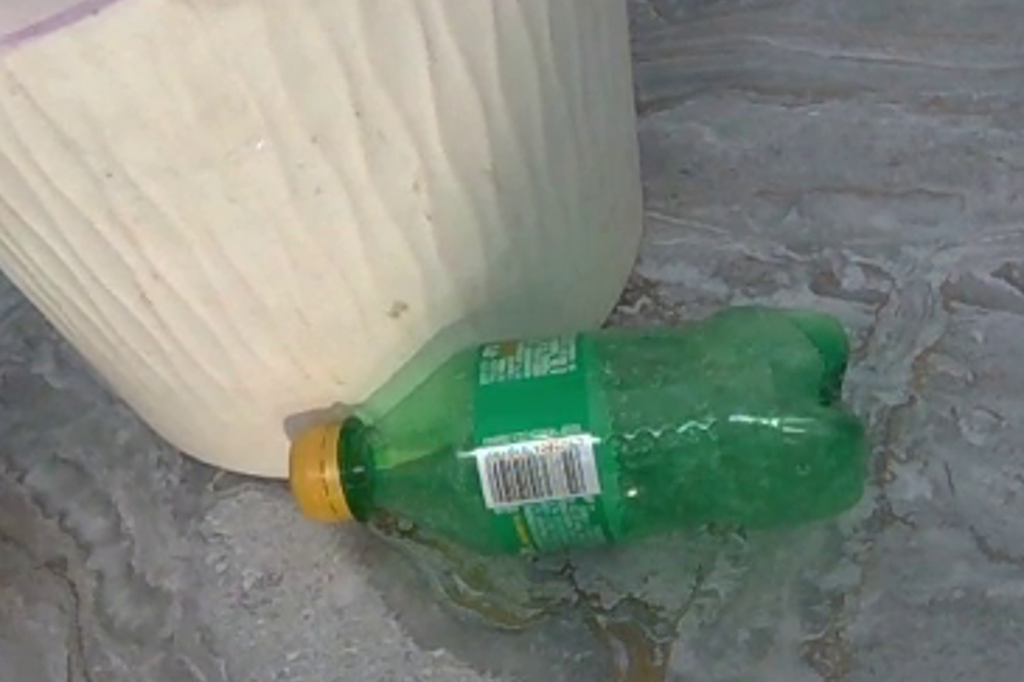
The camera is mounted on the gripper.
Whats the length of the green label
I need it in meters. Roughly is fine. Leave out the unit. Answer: 0.06
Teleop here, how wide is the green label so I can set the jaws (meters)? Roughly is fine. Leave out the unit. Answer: 0.03
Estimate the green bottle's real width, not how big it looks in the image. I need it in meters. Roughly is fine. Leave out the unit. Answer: 0.06
